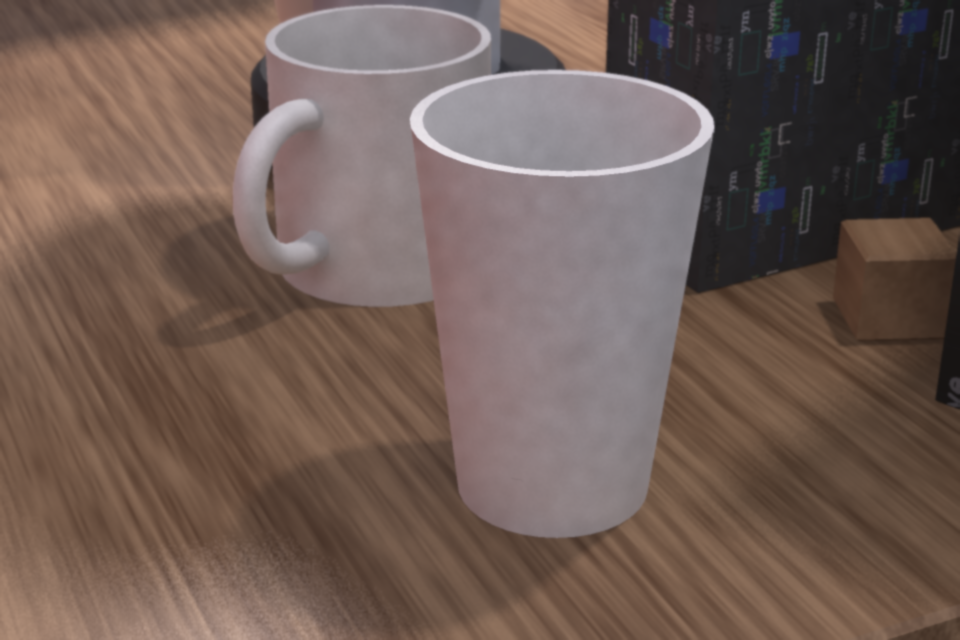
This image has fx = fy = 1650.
depth from camera for the cup at pixel (x=558, y=284)
Answer: ~15.1 inches
With the spot at (x=498, y=184) as zero, what's the depth of the spot at (x=509, y=42)?
Answer: ~12.2 inches
Which is at less depth: the cube at pixel (x=894, y=279) or the spot at (x=336, y=607)?
Answer: The spot at (x=336, y=607)
Find the depth of the spot at (x=472, y=162).
Answer: ~14.8 inches
